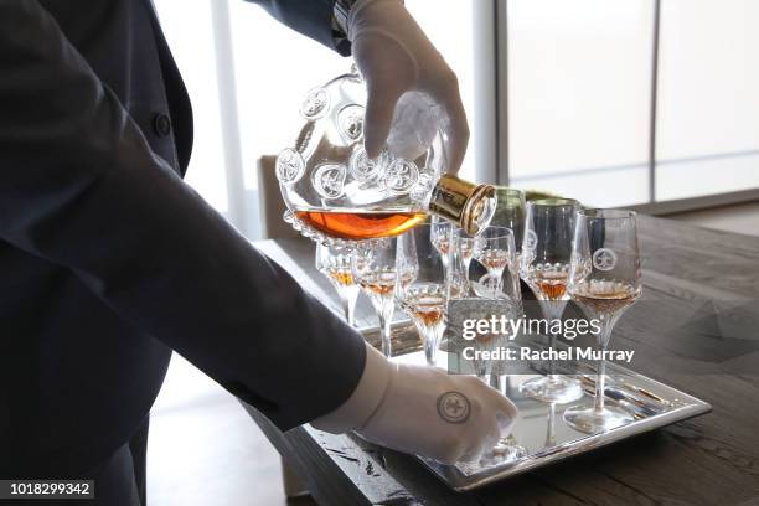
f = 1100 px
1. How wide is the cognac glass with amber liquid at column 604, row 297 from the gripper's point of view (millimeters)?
58
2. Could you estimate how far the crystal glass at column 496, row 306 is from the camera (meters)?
0.954
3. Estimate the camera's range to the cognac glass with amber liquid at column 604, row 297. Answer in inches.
37.7
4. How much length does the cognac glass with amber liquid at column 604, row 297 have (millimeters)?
194
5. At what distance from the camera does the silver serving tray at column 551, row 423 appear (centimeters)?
94.4
